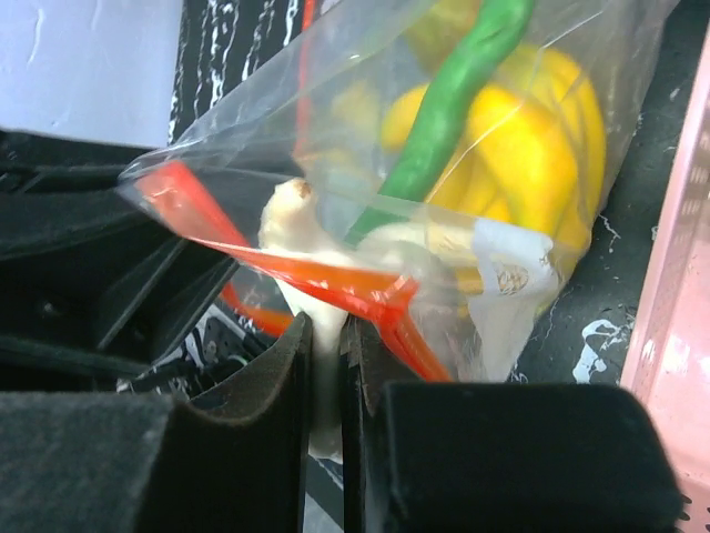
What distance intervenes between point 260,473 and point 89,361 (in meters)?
0.093

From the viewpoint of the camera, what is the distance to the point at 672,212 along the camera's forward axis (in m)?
0.183

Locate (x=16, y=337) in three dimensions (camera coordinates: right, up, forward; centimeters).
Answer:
(-8.3, -1.6, 10.6)

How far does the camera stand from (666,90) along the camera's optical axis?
245mm

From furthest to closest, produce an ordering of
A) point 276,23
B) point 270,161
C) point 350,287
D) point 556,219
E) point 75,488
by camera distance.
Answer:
point 276,23
point 556,219
point 270,161
point 350,287
point 75,488

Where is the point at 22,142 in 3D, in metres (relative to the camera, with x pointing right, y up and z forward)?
(-0.086, 0.033, 0.112)

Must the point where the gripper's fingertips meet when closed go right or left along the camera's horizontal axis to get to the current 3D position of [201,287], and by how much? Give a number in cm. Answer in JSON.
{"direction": "left", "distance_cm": 4.3}

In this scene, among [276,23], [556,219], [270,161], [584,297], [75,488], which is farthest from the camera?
[276,23]

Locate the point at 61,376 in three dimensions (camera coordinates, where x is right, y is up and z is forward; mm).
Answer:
(-87, -31, 127)

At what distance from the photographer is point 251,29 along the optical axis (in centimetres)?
46.2

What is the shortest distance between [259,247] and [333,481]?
42.9 cm

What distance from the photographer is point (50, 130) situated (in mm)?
526

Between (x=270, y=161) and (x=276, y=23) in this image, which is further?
(x=276, y=23)

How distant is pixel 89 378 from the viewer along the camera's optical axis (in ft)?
0.428

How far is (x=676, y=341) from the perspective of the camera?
0.255m

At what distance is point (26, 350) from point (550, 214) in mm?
185

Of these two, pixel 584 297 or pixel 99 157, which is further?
pixel 584 297

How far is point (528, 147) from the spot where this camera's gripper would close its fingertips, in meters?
0.105

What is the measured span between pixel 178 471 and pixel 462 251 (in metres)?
0.127

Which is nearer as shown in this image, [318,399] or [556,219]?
[318,399]

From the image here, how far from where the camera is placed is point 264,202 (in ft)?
0.396

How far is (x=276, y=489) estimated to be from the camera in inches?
2.58

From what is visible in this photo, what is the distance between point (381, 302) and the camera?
0.353 ft

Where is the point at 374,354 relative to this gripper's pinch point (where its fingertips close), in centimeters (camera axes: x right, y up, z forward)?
(1.2, -0.2, -4.9)

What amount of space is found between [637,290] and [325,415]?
0.236 m

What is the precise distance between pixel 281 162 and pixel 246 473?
10.7cm

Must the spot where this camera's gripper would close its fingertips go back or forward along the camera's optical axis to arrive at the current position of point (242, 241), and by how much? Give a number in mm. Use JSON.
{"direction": "back", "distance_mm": 36}
